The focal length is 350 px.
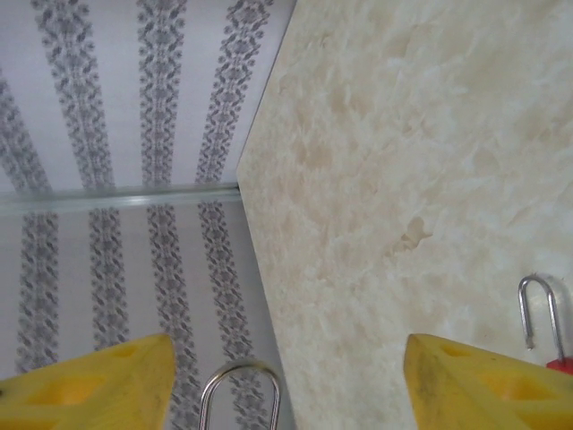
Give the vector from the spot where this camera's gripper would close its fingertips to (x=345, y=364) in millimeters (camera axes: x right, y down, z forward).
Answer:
(87, 182, 432)

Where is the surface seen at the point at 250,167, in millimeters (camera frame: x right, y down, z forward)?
(-88, -124, 849)

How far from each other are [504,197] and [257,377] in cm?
70.5

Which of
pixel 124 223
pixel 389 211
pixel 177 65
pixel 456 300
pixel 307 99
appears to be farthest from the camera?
pixel 124 223

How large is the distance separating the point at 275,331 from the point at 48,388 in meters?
0.758

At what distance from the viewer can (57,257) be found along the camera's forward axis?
0.797 m

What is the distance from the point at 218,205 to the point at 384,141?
2.195ft

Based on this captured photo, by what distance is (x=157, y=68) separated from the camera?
61.5cm

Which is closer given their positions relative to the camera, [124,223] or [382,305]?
[382,305]

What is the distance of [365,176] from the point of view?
439 mm

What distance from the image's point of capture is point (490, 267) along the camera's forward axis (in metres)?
0.294

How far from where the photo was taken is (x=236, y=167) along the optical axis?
945mm

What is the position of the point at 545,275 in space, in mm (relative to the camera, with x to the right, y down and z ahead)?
(189, 41, 254)

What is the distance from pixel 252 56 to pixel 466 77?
44.3 centimetres

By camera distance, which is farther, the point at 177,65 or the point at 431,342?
the point at 177,65

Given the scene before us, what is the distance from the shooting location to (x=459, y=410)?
0.066 m

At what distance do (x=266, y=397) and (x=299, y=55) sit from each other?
716 mm

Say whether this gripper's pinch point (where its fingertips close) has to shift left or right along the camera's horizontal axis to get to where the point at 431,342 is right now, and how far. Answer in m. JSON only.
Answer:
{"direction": "right", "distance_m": 0.034}

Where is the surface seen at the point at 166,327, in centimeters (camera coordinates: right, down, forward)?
(-27.5, 24.9, 80.6)

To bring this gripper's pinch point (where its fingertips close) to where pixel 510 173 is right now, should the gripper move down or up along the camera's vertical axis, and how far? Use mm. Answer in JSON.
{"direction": "up", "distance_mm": 71}

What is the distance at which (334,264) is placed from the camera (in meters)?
0.529

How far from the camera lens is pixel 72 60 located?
0.562m

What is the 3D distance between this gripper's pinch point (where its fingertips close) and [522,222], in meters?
0.251

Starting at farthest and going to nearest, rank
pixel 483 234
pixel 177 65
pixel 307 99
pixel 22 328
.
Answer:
pixel 22 328 → pixel 177 65 → pixel 307 99 → pixel 483 234

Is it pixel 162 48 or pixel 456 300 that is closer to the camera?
pixel 456 300

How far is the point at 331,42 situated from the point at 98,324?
0.725 m

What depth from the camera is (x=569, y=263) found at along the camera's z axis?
24.0 centimetres
